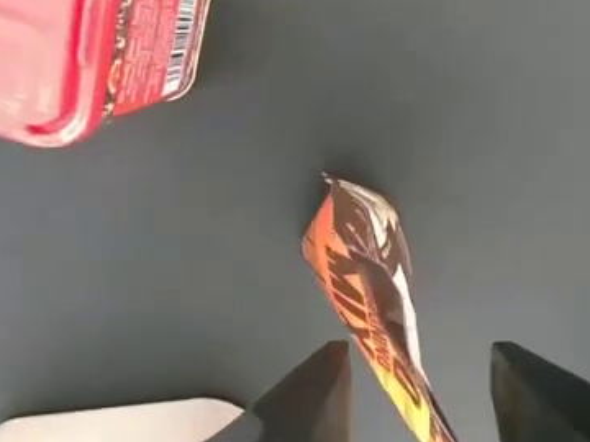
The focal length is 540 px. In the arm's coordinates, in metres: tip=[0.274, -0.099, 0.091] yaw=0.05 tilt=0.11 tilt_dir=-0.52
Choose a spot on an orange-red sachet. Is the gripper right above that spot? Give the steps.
Orange-red sachet: at (389, 341)
Where the gripper would land: (403, 319)
Offset right in the picture ≈ -0.003 m
Offset up in the picture ≈ -0.005 m
Picture right, in the arm's axes = (cos(yaw), sin(yaw)) = (cos(0.05), sin(0.05)) = (0.999, 0.050)
Picture up, in the arm's axes = (-sin(yaw), cos(yaw)) = (-0.050, 0.999)
Move = offset right × picture right + offset up × picture up = -0.003 × (0.999, 0.050) + (-0.005) × (-0.050, 0.999) = (-0.003, -0.005) m
Target = tip + move = (0.274, -0.099) + (-0.003, -0.005) = (0.271, -0.104) m
Distance to move = √((-0.003)² + (-0.005)²) = 0.006 m
Lined up (within 0.02 m)? 0.006 < 0.02, so yes
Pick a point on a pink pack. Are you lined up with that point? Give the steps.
Pink pack: at (27, 46)
Where the gripper would land: (403, 319)
Offset right in the picture ≈ -0.071 m
Offset up in the picture ≈ 0.059 m
Picture right, in the arm's axes = (cos(yaw), sin(yaw)) = (cos(0.05), sin(0.05)) = (0.999, 0.050)
Picture up, in the arm's axes = (-sin(yaw), cos(yaw)) = (-0.050, 0.999)
Move = offset right × picture right + offset up × picture up = -0.071 × (0.999, 0.050) + 0.059 × (-0.050, 0.999) = (-0.074, 0.055) m
Target = tip + move = (0.274, -0.099) + (-0.074, 0.055) = (0.200, -0.044) m
Distance to move = √((-0.074)² + 0.055²) = 0.092 m
Lined up (within 0.02 m)? 0.092 ≥ 0.02, so no
